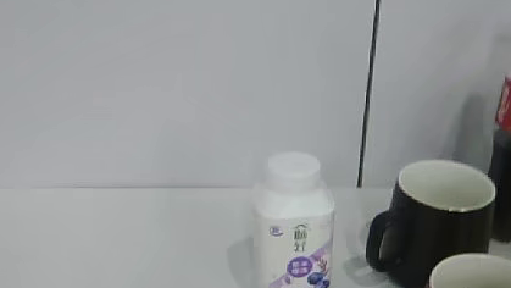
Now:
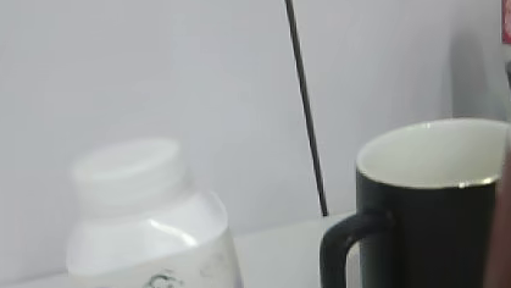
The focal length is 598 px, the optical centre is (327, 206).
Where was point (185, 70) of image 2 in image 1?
[300, 84]
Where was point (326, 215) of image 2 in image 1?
[359, 186]
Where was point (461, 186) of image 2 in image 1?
[450, 210]
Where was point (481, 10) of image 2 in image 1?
[490, 86]
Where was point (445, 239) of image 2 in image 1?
[434, 234]
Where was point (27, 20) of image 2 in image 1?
[216, 37]
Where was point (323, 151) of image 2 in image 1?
[370, 149]
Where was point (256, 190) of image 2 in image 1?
[322, 164]
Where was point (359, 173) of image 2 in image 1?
[397, 185]
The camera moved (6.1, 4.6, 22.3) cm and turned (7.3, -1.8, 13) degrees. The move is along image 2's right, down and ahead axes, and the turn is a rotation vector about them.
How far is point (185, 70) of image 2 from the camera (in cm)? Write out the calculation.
Match in image 1: (300, 84)
Lens distortion: small
Corrected for the turn = (300, 84) rotated by (-7.3, 1.8, -13) degrees = (301, 168)
Parallax in x = 301 - 185 = 116 px
Pixels from centre = 301 - 327 = -26 px
Depth = (focal length * move right - pixels from centre * move ahead) / parallax = (598 * 6.1 - (-26) * 22.3) / 116 = (3647.8 - (-579.8)) / 116 = 4227.6 / 116 = 36.4 cm
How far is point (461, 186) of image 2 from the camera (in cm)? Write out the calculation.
Match in image 1: (450, 210)
Lens distortion: small
Corrected for the turn = (450, 210) rotated by (-7.3, 1.8, -13) degrees = (477, 256)
Parallax in y = 256 - 186 = 70 px
Pixels from centre = 256 - 206 = 50 px
Depth = (focal length * move down - pixels from centre * move ahead) / parallax = (598 * 4.6 - 50 * 22.3) / 70 = (2750.8 - 1115) / 70 = 1635.8 / 70 = 23.4 cm
